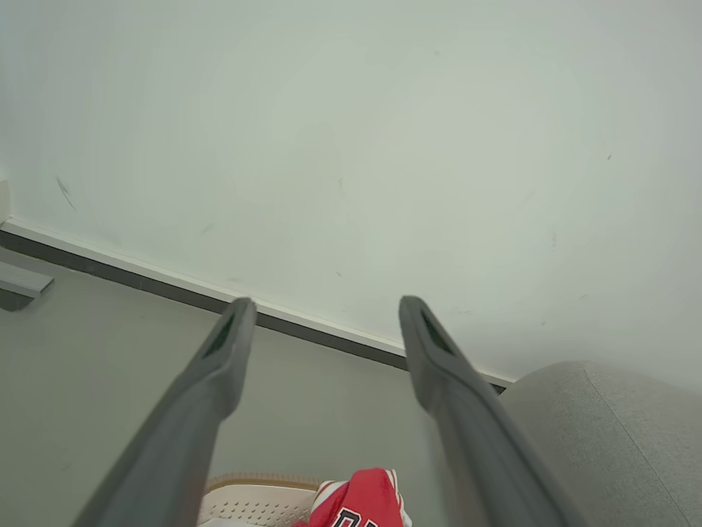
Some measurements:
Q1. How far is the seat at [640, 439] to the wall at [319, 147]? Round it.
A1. Approximately 63cm.

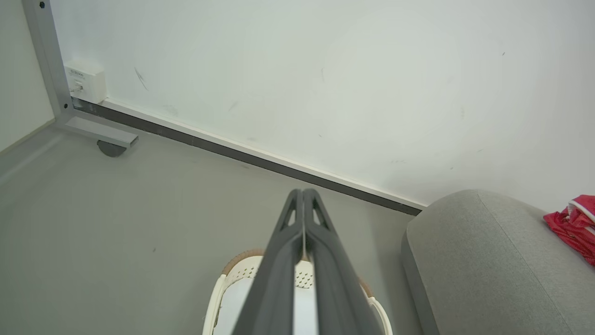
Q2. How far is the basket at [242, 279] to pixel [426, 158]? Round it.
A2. Approximately 70cm.

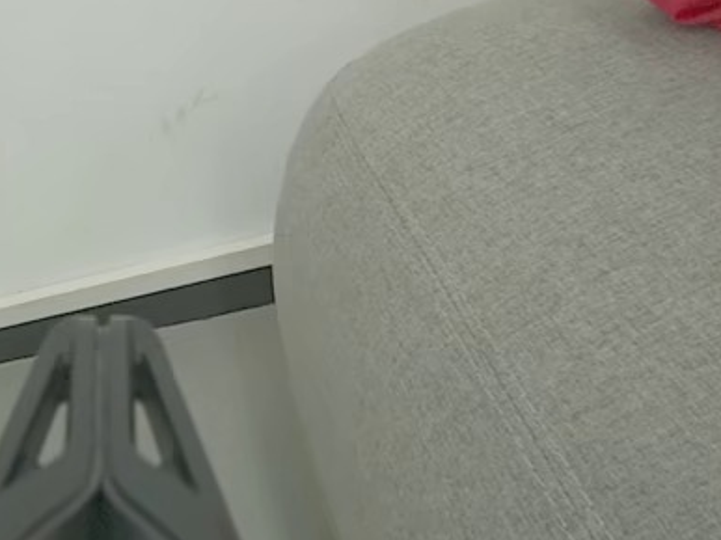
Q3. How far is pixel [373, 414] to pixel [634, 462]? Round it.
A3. Approximately 11cm.

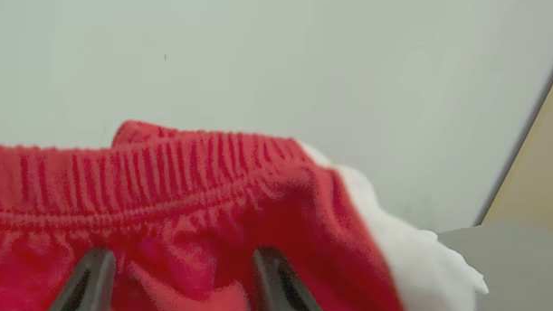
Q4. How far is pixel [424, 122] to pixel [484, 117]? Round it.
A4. Approximately 32cm.

